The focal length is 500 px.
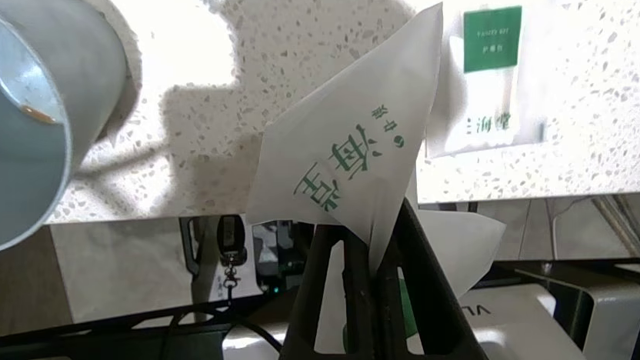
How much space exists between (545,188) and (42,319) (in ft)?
3.81

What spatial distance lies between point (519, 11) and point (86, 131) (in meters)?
0.20

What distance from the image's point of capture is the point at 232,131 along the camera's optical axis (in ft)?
0.83

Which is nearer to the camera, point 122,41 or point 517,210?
point 122,41

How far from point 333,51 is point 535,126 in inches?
4.55

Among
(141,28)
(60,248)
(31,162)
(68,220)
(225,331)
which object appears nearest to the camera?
(31,162)

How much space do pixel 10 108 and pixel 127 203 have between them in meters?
0.07

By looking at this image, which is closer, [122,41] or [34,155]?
[34,155]

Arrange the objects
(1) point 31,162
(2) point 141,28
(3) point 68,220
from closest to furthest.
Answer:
(1) point 31,162 → (2) point 141,28 → (3) point 68,220

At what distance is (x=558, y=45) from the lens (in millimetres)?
263

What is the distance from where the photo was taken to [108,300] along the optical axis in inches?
50.90

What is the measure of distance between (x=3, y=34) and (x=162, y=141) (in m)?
0.08

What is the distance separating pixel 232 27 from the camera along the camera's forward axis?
0.24m

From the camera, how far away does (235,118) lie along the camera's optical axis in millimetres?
252

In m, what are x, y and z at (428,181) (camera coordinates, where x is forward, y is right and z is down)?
(0.278, 0.059, 0.001)

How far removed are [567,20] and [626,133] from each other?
79mm

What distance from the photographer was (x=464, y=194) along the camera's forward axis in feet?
0.93

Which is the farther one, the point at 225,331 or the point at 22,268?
the point at 22,268

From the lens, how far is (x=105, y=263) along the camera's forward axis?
1.25 meters

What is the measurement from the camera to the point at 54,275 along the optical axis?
3.886 ft

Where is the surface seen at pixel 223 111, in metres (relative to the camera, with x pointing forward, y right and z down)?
(0.250, -0.047, -0.033)

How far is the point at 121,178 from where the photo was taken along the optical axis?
255 mm

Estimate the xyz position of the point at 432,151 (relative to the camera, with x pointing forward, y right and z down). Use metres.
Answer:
(0.269, 0.059, -0.015)
